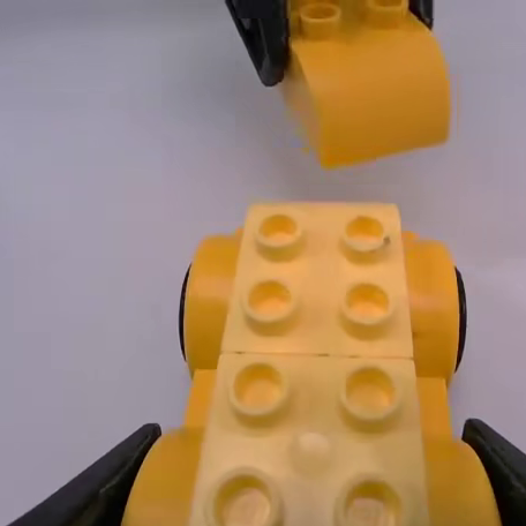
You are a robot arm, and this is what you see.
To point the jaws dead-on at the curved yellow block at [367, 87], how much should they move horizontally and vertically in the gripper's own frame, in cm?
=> right: 1.1 centimetres; up: 6.8 centimetres
